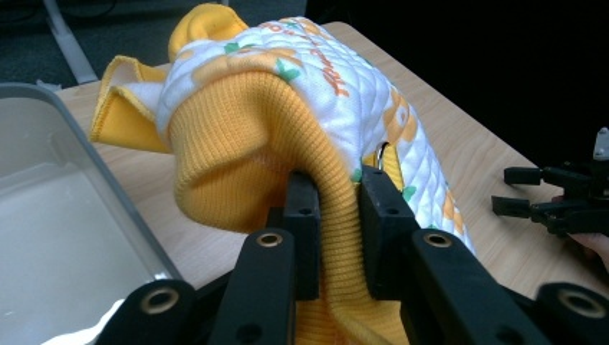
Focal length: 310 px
- Taking depth into account, what's the distance between point 328,138 and the small garment at 302,117?
- I'd say 1.0 centimetres.
- Taking depth into account, what's the distance between point 391,242 and point 119,25?
- I'd say 178.2 centimetres.
- Taking depth into account, what's the distance between point 88,121 and point 298,243?
- I'd say 34.5 centimetres.
